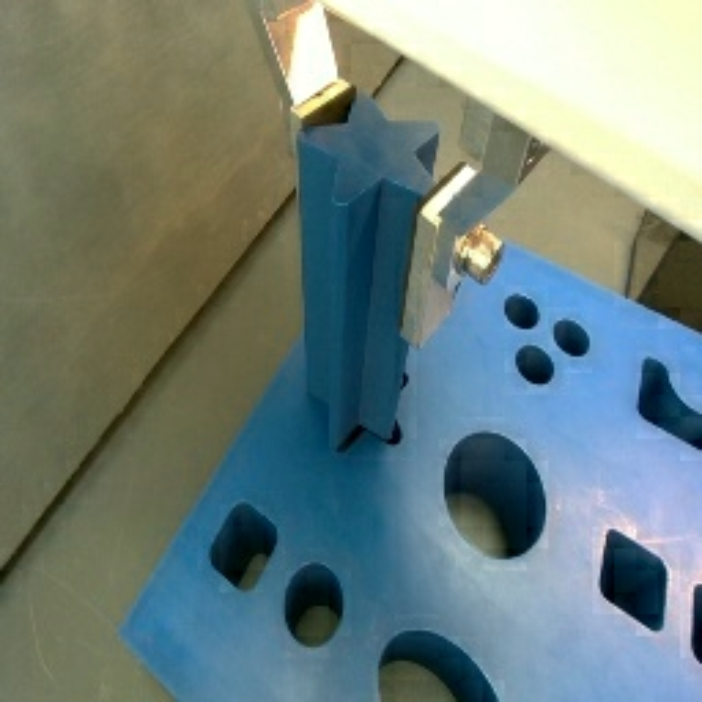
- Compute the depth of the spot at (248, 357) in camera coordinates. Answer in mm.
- Its depth is about 269 mm.
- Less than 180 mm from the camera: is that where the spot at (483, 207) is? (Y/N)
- Y
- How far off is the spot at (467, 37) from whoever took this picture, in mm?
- Around 78 mm.
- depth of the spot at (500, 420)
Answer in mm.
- Estimated at 193 mm.
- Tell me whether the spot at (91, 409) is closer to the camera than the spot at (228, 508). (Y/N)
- N
